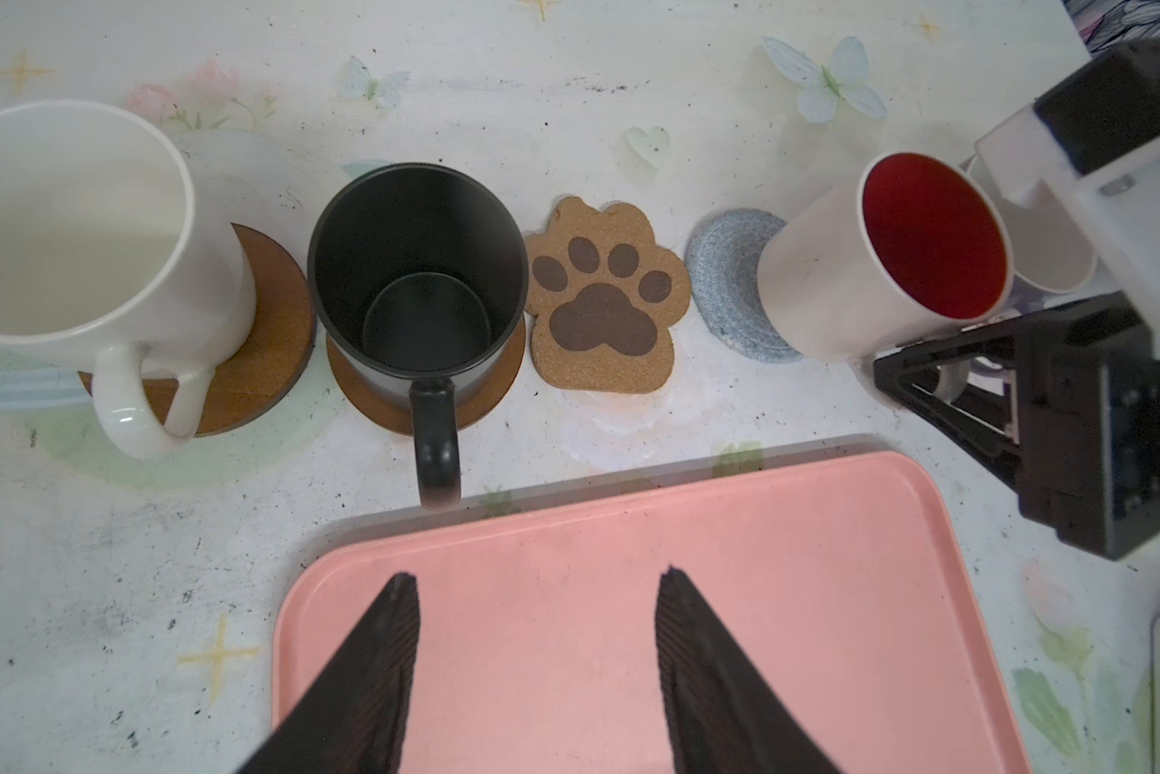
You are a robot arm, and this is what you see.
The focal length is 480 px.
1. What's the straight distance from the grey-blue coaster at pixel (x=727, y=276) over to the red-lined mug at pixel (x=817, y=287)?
~83 mm
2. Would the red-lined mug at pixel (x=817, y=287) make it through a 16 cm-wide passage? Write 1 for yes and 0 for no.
1
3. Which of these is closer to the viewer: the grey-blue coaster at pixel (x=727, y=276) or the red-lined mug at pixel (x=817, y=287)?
the red-lined mug
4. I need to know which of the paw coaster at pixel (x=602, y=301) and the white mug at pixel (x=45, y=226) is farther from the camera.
the paw coaster
